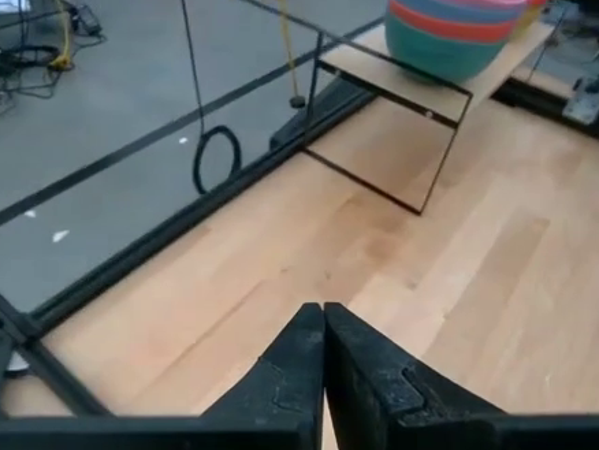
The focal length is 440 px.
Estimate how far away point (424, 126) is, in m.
0.754
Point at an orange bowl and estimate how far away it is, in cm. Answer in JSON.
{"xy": [484, 33], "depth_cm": 46.1}
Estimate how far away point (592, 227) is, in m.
0.625
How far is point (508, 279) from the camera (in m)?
0.545
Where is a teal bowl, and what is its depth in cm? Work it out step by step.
Pixel: (451, 59)
Edge pixels: (386, 39), (488, 63)
Span in the image = √((488 − 386)² + (63 − 39)²) = 105 px
Real span ≈ 12.0 cm
Distance = focal length × real span / span in the image = 440 × 12.0 / 105 = 50.3 cm
